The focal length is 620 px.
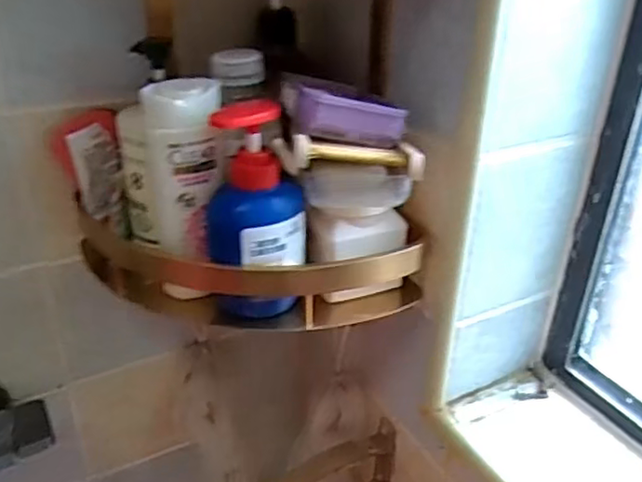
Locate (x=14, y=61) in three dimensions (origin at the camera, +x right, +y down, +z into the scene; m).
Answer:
(-0.252, -0.147, 0.513)

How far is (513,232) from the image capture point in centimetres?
51.1

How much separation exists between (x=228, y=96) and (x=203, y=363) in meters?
0.340

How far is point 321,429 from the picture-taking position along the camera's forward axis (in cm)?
67.3

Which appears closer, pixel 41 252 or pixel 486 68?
pixel 486 68

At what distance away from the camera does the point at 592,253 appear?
0.529 metres

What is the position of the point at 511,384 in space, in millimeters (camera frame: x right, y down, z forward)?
(183, 138, 599)

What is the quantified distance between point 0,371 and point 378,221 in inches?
16.34

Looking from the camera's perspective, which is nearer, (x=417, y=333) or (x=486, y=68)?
(x=486, y=68)

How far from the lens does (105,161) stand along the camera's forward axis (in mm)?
543

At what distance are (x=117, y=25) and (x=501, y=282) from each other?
0.396 metres

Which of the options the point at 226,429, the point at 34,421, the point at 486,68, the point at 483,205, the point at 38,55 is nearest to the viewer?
the point at 486,68

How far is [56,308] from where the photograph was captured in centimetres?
62.3

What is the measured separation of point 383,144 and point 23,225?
347mm

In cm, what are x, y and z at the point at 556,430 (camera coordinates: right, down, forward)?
(20.8, 16.7, 54.9)

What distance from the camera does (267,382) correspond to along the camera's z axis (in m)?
0.779

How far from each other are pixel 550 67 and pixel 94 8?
0.369 metres

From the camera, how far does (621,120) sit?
1.566ft

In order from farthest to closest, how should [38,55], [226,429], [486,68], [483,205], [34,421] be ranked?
[226,429] > [34,421] > [38,55] > [483,205] > [486,68]

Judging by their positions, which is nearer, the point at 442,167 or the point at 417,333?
the point at 442,167

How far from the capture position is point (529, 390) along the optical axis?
0.589 meters

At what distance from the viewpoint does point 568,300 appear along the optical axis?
1.851 ft

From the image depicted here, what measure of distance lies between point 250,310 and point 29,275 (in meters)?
0.251
